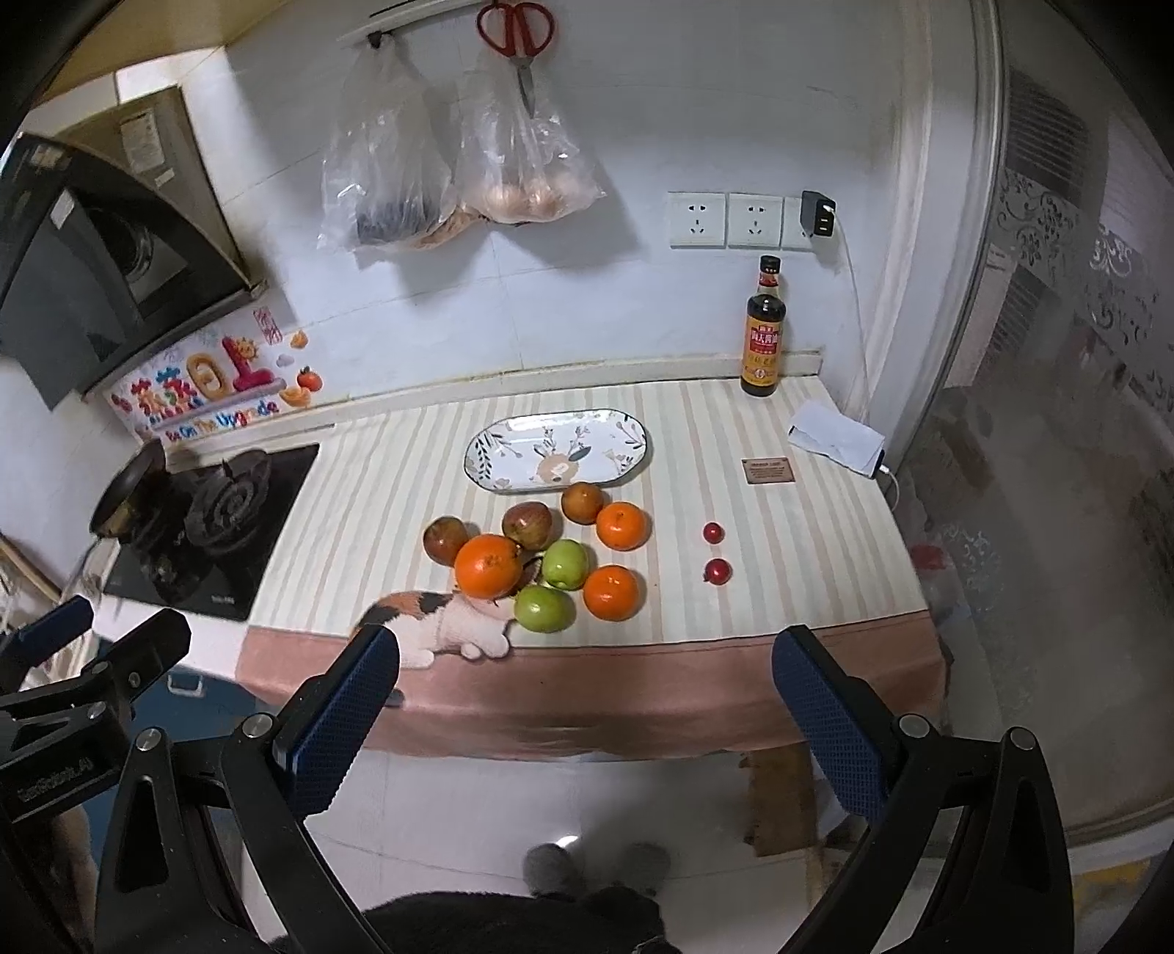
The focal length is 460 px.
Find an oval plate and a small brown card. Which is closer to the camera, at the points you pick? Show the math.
Oval plate: at (536, 452), depth: about 70.6 cm
Small brown card: at (760, 468), depth: about 63.7 cm
Comparison: 63.7 < 70.6
Answer: small brown card
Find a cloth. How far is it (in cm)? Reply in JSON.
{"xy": [821, 428], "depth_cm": 64.1}
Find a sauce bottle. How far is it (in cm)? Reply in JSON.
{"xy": [764, 310], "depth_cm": 61.8}
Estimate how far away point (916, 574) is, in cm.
48.7
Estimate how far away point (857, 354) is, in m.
0.656
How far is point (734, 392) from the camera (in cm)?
75.3
